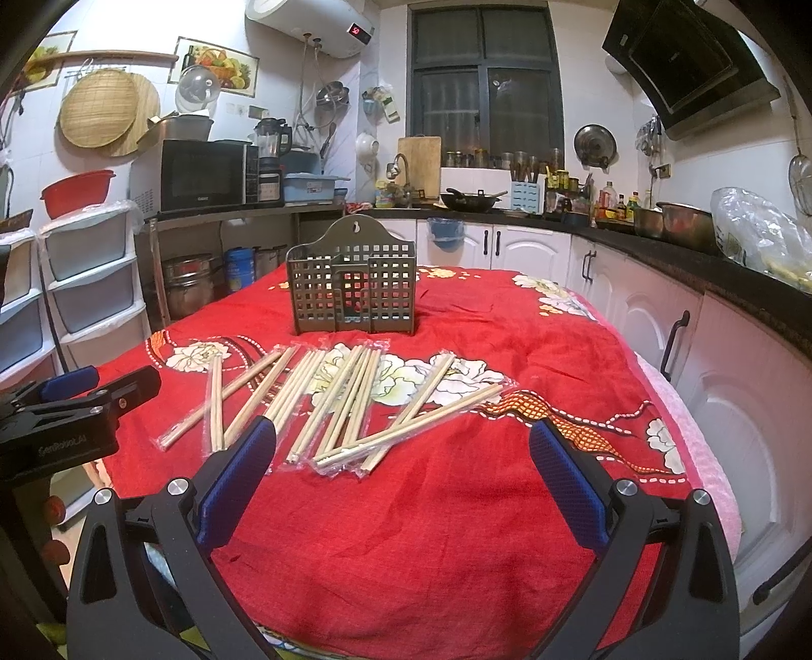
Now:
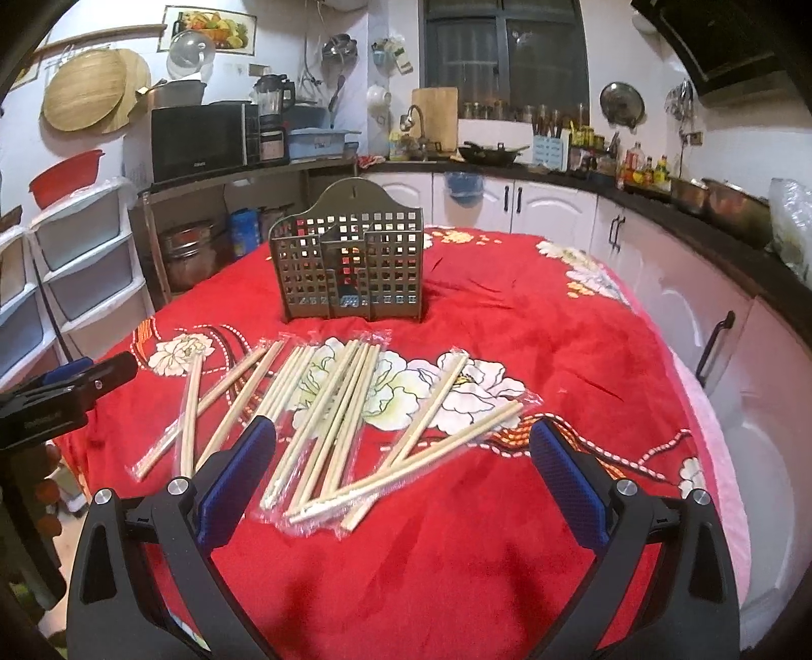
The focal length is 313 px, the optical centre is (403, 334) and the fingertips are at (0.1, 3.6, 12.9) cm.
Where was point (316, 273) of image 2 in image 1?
[325, 292]
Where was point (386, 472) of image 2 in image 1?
[396, 428]
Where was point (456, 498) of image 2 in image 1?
[454, 445]
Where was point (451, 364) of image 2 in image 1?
[442, 362]
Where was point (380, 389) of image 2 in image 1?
[384, 379]
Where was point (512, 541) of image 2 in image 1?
[505, 476]
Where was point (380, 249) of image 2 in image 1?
[380, 273]
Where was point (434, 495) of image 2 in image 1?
[436, 444]
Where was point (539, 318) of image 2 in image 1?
[514, 329]
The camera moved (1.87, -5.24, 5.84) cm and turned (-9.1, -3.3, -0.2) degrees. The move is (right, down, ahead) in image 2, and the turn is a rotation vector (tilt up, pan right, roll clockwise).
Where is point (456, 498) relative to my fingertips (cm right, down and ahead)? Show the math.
Match in image 1: (454, 445)
Lens distortion: too large to triangulate
Estimated depth: about 16.9 cm
Right of the camera: about 3.2 cm
Down from the camera: about 10.0 cm
Offset = (right, down, depth) - fingertips = (3.2, 10.0, 16.9) - (0.1, 3.6, 12.9) = (3.1, 6.4, 4.0) cm
Would closing now pinch that exact spot? no
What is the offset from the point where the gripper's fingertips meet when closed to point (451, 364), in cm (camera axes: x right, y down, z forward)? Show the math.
Match in image 1: (442, 362)
Lens distortion: small
Corrected for the turn = (442, 362) rotated by (9.1, 3.3, 0.2) degrees = (460, 312)
Disparity in y = 312 - 364 = -52 px
Pixels from centre = 312 - 334 = -22 px
Depth = (focal length * move down - pixels from centre * move ahead) / disparity = (313 * (-5.24) - (-22) * 5.84) / (-52) = (-1640.12 - (-128.48)) / (-52) = -1511.64 / (-52) = 29.1 cm
Right of the camera: about 4.6 cm
Down from the camera: about 2.8 cm
Offset = (right, down, depth) - fingertips = (4.6, 2.8, 29.1) - (0.1, 3.6, 12.9) = (4.5, -0.8, 16.2) cm
Would closing now pinch that exact spot? no
